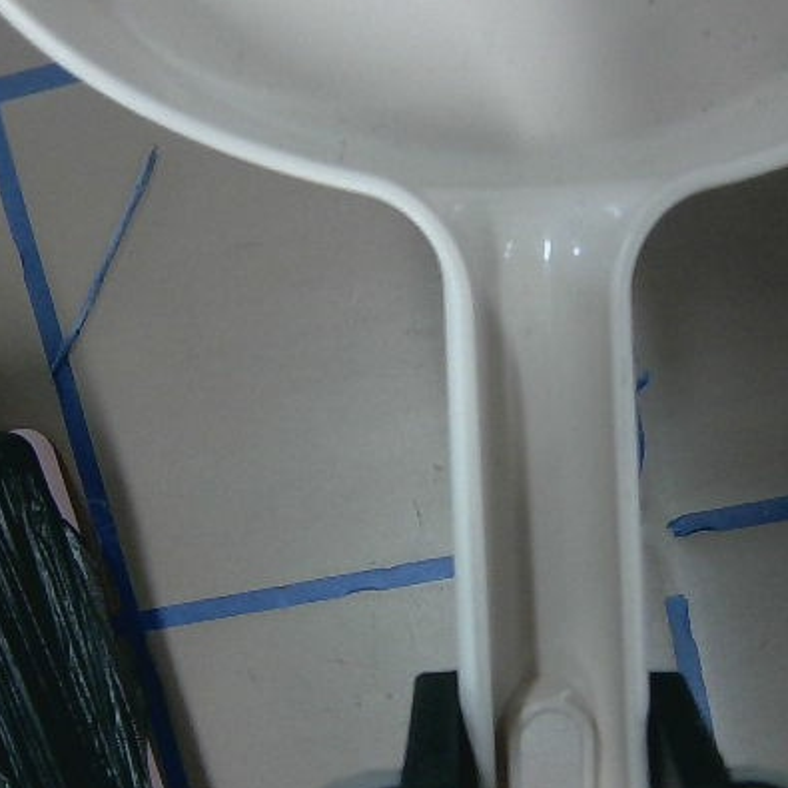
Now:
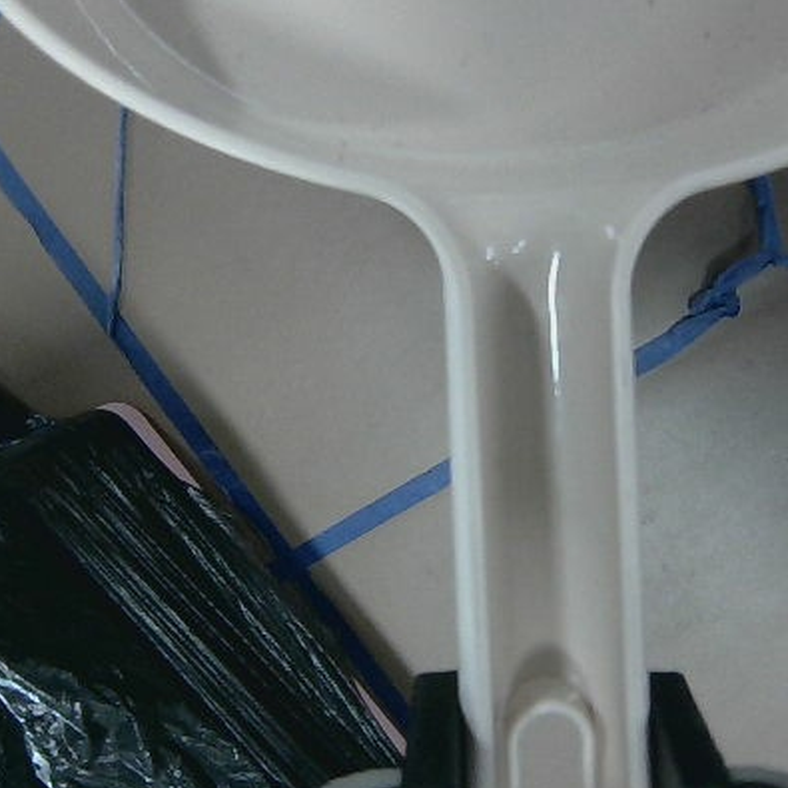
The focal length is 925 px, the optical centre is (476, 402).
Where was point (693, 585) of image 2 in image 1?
hidden
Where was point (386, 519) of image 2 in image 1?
[230, 614]
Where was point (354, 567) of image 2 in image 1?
[186, 646]
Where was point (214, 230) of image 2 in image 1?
[175, 319]
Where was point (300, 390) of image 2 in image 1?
[198, 477]
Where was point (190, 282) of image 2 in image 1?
[138, 354]
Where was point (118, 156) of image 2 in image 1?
[118, 231]
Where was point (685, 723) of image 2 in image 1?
on the gripper
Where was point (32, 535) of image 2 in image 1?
out of view
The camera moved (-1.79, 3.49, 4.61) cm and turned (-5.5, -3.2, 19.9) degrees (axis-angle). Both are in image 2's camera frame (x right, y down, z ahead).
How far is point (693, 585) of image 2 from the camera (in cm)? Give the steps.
Match in image 1: hidden, so can't triangulate
Depth: about 37.8 cm
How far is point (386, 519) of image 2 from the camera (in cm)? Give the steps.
Match in image 1: (230, 614)
Lens distortion: small
Without the rotation = (230, 614) rotated by (5.5, 3.2, -19.9) degrees = (357, 582)
Disparity in y = 582 - 519 = 63 px
Pixels from centre = 582 - 402 = 180 px
Depth = (focal length * move down - pixels from centre * move ahead) / disparity = (925 * 3.49 - 180 * 4.61) / 63 = (3228.25 - 829.8) / 63 = 2398.45 / 63 = 38.1 cm
